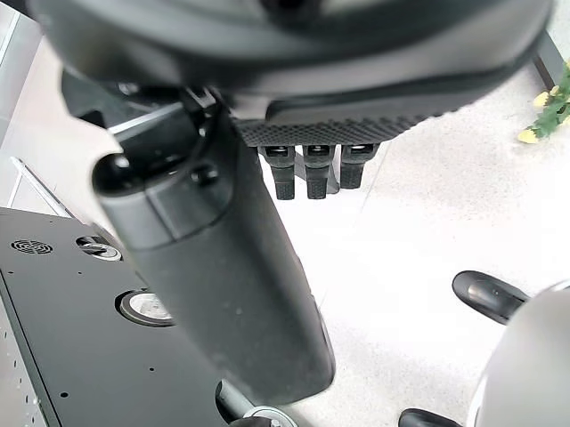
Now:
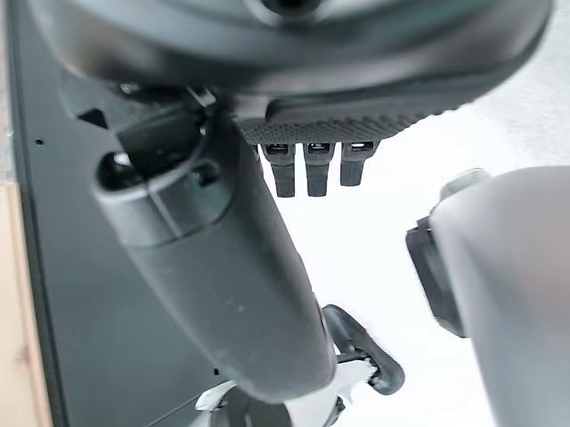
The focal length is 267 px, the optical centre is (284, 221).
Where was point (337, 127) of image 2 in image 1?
on the gripper
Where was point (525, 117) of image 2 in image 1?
hidden
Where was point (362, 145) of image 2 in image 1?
on the gripper
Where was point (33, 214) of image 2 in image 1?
hidden
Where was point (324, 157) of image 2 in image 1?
on the gripper
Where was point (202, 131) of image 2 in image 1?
on the gripper
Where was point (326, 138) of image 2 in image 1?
on the gripper
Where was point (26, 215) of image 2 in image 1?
hidden
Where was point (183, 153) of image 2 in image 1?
on the gripper
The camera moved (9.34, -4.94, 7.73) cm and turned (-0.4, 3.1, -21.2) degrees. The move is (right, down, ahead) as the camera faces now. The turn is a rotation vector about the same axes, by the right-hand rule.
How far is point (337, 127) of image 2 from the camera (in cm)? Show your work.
Match in image 1: it moves with the camera, so can't triangulate
Estimated depth ≈ 7.9 cm
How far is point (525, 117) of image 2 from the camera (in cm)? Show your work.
Match in image 1: hidden, so can't triangulate
Estimated depth ≈ 41.3 cm
